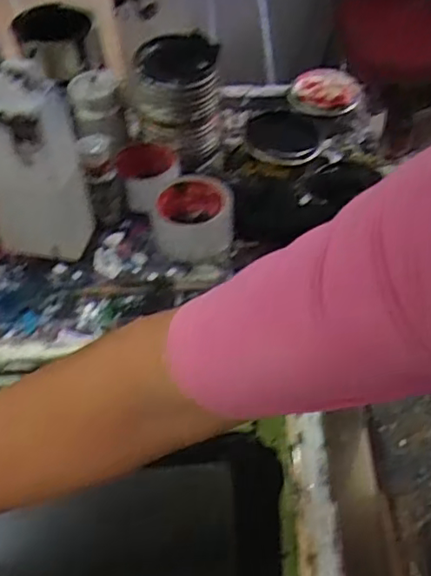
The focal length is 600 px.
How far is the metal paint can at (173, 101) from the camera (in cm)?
75.3
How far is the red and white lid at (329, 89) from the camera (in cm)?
90.4
